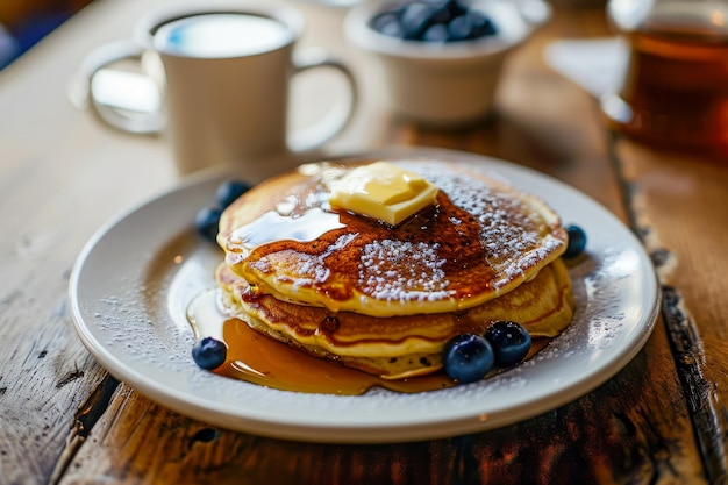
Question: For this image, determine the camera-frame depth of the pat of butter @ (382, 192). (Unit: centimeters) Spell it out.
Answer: forty-four centimetres

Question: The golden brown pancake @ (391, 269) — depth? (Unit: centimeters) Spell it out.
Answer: forty-two centimetres

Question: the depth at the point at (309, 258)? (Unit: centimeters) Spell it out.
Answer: forty-three centimetres

